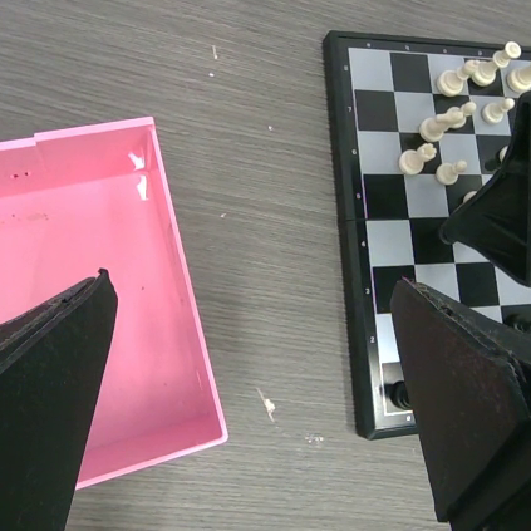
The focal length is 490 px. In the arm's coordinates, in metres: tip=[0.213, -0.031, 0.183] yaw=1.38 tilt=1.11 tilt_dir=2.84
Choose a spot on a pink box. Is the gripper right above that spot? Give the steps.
Pink box: pixel (15, 293)
Going straight down, the gripper lands at: (200, 318)
Error right in the image ≈ -0.111 m
Error up in the image ≈ 0.013 m
Image right, in the arm's axes = (cos(yaw), sin(yaw)) = (cos(1.38), sin(1.38)) = (0.190, 0.982)
Image up, in the arm's axes = (-sin(yaw), cos(yaw)) = (-0.982, 0.190)
Move = error right · image right + error up · image up = -0.111 · (0.190, 0.982) + 0.013 · (-0.982, 0.190) = (-0.034, -0.107) m
Target = tip + move = (0.213, -0.031) + (-0.034, -0.107) = (0.179, -0.138) m
Length of the move = √((-0.034)² + (-0.107)²) = 0.112 m
Lined up (within 0.02 m)? 0.112 ≥ 0.02, so no
